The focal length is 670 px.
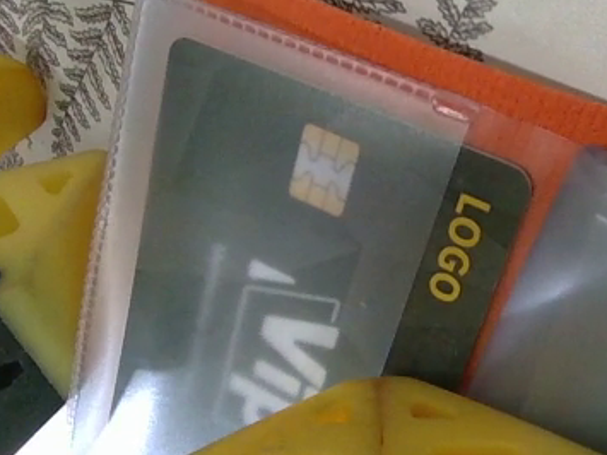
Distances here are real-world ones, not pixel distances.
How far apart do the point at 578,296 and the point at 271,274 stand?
4.2 centimetres

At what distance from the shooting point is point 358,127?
84mm

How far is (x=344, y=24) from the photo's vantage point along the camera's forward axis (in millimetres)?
85

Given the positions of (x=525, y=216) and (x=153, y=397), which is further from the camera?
(x=153, y=397)

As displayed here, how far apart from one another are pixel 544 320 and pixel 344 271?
0.027 metres

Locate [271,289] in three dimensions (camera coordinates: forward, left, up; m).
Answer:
(0.098, 0.004, -0.009)

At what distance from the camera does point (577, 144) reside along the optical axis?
2.85 inches

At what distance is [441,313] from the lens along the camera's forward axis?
0.085 m

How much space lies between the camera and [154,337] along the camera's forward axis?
111 millimetres

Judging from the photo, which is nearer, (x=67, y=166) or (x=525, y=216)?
(x=525, y=216)

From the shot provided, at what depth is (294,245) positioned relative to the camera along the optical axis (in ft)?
0.306

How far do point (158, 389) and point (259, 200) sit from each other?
39mm

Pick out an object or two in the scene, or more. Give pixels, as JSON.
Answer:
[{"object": "clear sleeve", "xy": [146, 141]}]

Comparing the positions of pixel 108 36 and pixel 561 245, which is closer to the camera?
pixel 561 245

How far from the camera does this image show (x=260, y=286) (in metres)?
0.098

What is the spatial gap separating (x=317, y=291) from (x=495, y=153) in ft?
0.104

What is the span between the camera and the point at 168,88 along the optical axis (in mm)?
96

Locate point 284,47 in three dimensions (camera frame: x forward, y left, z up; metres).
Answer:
(0.087, 0.002, 0.024)
